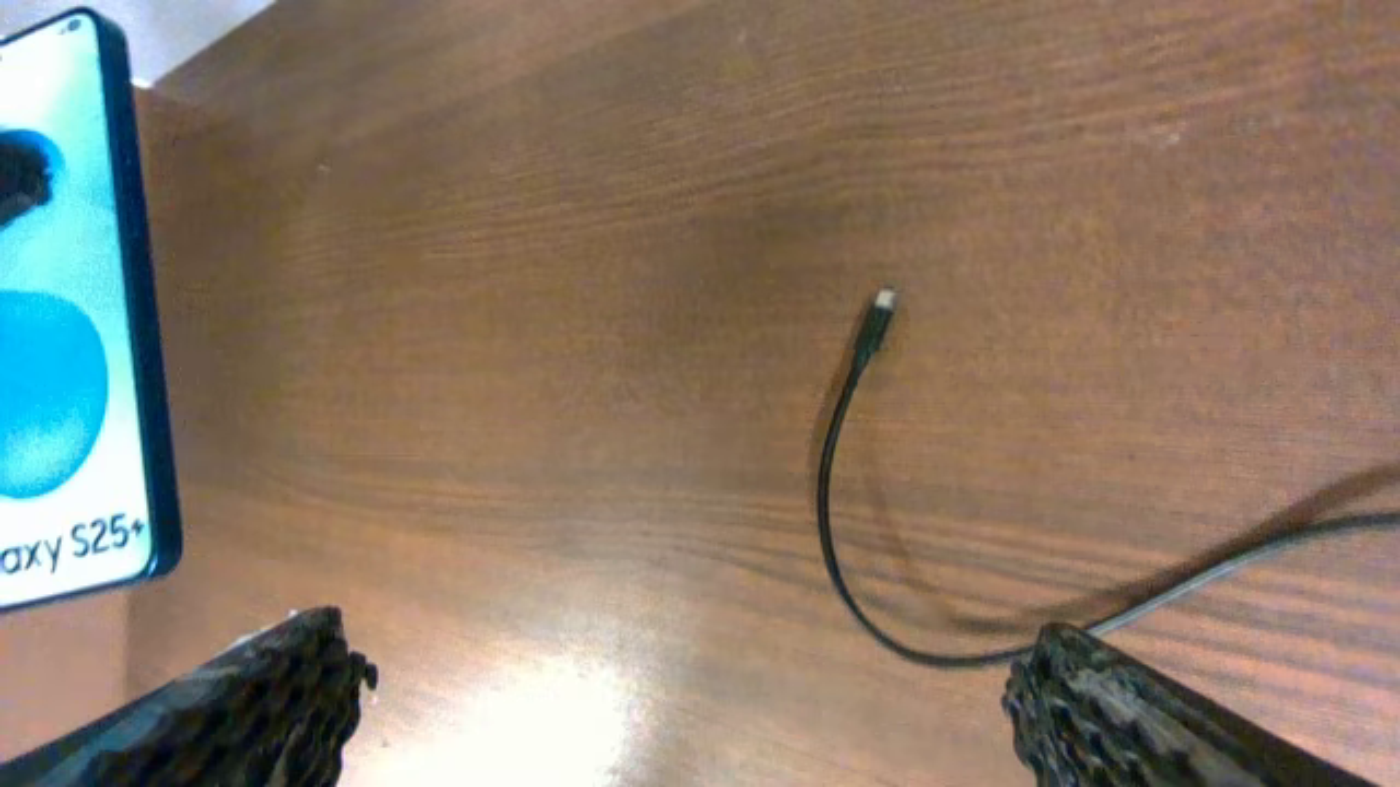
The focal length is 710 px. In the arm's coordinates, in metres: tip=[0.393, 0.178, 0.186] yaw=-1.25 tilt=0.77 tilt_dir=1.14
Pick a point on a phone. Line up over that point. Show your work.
Phone: at (90, 503)
Spot straight below the gripper: (1008, 521)
Error right in the image ≈ -0.173 m
Error up in the image ≈ 0.011 m
Image right, in the arm's axes = (cos(yaw), sin(yaw)) = (cos(-1.25), sin(-1.25)) = (0.315, -0.949)
Image up, in the arm's axes = (-sin(yaw), cos(yaw)) = (0.949, 0.315)
Move = error right · image right + error up · image up = -0.173 · (0.315, -0.949) + 0.011 · (0.949, 0.315) = (-0.044, 0.168) m
New position = tip + move = (0.393, 0.178) + (-0.044, 0.168) = (0.349, 0.346) m
Distance to move = √((-0.044)² + 0.168²) = 0.174 m
Lined up to begin with (within 0.02 m)? 0.174 ≥ 0.02, so no
